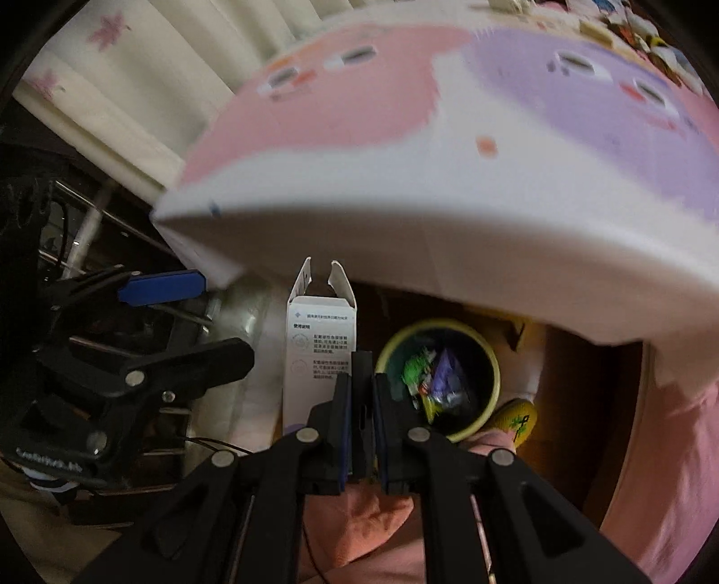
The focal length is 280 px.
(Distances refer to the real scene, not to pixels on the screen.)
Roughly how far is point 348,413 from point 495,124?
0.602ft

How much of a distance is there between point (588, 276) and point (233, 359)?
0.18 m

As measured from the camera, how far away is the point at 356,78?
19.5cm

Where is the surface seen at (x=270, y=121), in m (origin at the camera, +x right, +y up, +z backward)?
(-0.091, 0.189, -0.219)

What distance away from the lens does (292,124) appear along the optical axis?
0.658ft

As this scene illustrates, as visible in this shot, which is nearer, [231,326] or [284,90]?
[284,90]

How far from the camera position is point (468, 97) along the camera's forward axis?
144 millimetres

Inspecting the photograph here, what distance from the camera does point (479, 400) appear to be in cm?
54.2

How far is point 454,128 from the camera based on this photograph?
0.14 meters

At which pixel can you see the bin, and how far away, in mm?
(487,359), 490 mm

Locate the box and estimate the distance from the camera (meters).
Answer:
(320, 346), 0.125 meters

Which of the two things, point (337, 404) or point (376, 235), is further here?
point (376, 235)

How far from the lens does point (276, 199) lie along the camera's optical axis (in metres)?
0.17

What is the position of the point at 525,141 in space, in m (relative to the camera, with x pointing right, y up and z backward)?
(0.099, 0.101, -0.121)

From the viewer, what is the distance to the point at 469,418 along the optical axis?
1.805 ft

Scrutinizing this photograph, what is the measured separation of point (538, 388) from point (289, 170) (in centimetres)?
75.8

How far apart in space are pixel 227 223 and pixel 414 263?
16.6 centimetres

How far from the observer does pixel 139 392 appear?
0.06 m

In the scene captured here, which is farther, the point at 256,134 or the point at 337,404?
the point at 256,134
